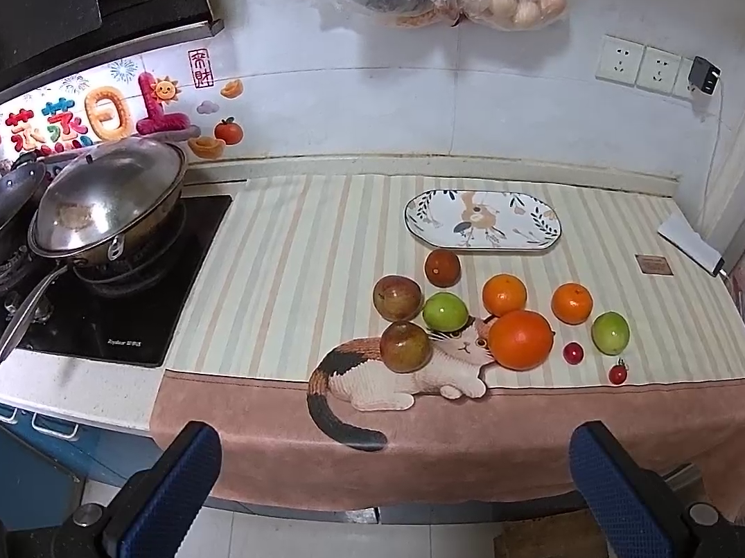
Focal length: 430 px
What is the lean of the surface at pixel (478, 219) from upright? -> 87 degrees.
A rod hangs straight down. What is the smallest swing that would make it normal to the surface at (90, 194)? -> 23 degrees.
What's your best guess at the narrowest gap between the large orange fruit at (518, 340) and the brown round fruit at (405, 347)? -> 0.079 m.
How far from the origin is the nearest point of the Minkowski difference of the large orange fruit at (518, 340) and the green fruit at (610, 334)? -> 0.084 m.
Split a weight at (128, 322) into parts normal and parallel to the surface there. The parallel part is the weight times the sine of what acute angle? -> 1 degree.
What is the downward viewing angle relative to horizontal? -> 48 degrees.
